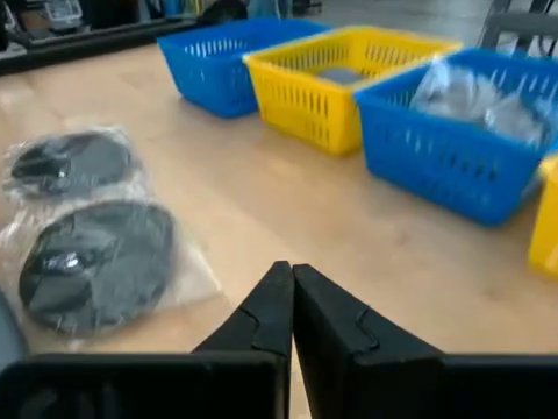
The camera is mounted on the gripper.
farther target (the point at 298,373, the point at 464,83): The point at 464,83
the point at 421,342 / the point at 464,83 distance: 26 cm
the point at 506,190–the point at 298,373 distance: 14 cm
